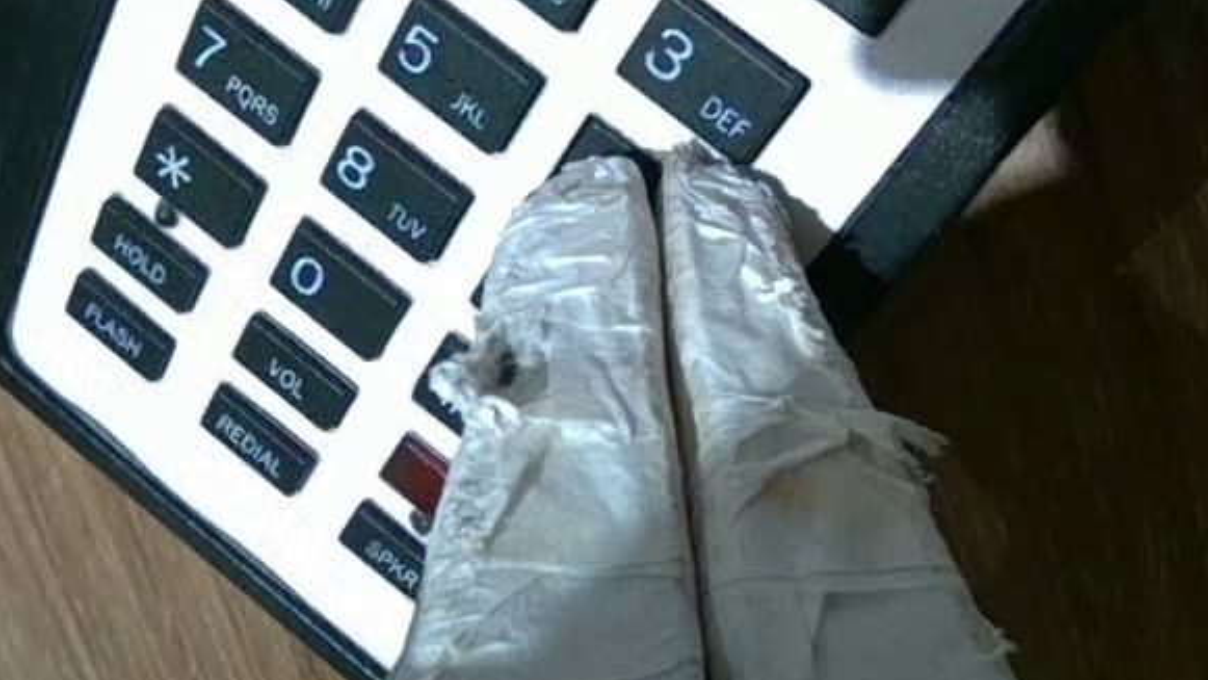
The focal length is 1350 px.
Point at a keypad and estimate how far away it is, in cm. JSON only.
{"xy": [448, 50], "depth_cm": 12.3}
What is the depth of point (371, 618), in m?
0.160
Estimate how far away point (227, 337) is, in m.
0.153
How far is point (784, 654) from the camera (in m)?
0.079
